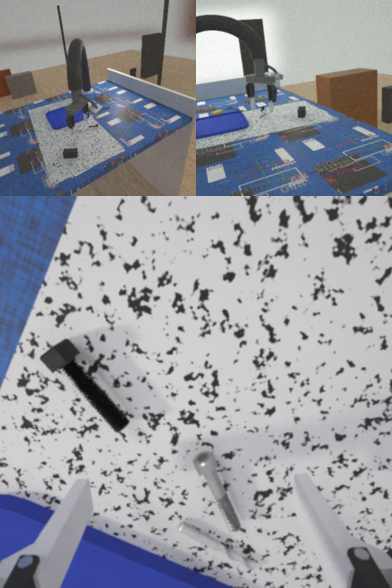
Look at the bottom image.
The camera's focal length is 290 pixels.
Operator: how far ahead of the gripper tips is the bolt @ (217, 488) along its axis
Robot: Approximately 1.2 centimeters.
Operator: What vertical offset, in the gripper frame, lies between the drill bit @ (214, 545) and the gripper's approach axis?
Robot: 5.7 centimeters down.
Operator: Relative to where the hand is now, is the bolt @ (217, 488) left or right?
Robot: Right.
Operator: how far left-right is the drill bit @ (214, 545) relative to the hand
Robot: 1.4 centimeters right.
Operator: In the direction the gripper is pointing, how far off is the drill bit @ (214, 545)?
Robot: Approximately 1.9 centimeters.
